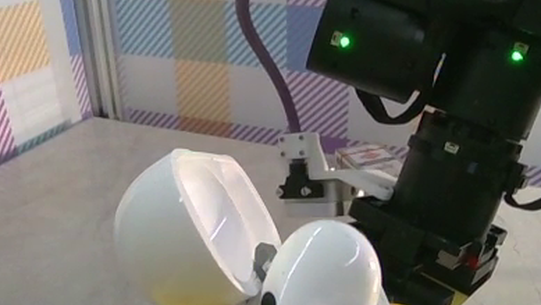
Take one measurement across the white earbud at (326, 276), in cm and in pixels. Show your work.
Physical span ~ 1.5 cm
Edges: (267, 273), (380, 279)
Span in pixels = sqrt((380 - 267)**2 + (279 - 273)**2) = 113 px
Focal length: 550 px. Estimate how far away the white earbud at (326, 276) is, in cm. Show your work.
Depth = focal length * physical span / span in pixels = 550 * 1.5 / 113 = 7.3 cm
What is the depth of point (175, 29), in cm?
77.6
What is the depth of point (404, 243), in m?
0.265
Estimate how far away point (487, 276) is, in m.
0.309
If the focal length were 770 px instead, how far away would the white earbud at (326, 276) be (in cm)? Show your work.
Depth = focal length * physical span / span in pixels = 770 * 1.5 / 113 = 10.2 cm
